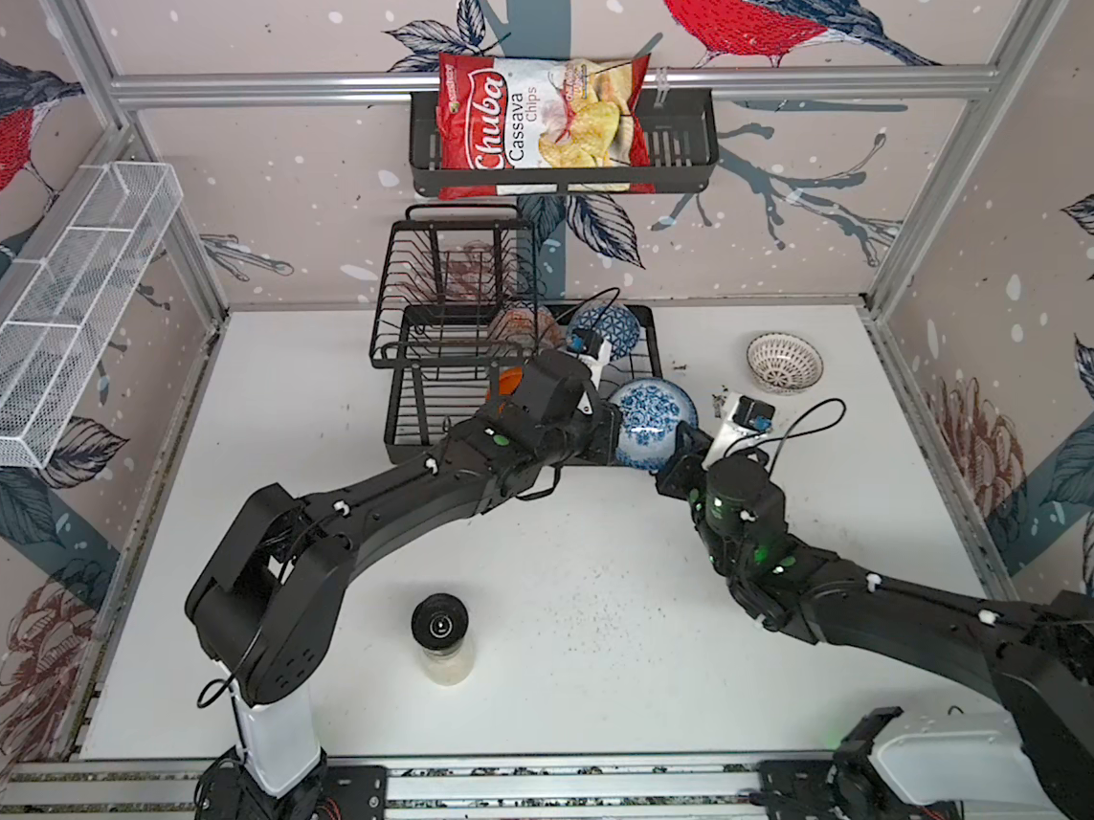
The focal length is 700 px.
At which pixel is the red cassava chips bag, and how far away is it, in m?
(582, 144), 0.906 m
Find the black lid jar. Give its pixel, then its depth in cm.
(439, 621), 76.1 cm
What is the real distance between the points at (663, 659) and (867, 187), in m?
0.797
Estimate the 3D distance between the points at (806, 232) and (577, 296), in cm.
40.8
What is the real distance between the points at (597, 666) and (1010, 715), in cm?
46.9
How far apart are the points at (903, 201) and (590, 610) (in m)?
0.837
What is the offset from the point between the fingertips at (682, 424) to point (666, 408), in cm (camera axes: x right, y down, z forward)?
-1.7, -1.9, 1.4
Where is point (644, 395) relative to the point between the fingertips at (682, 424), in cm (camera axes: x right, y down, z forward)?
-4.5, -3.5, 1.3
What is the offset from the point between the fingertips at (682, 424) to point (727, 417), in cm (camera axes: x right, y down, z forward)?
2.3, -1.7, -10.5
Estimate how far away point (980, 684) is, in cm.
48.9
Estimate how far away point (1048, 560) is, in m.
0.907
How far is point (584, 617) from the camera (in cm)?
87.8
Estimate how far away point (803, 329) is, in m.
1.232
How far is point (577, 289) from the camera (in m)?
1.276
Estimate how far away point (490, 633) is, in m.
0.867
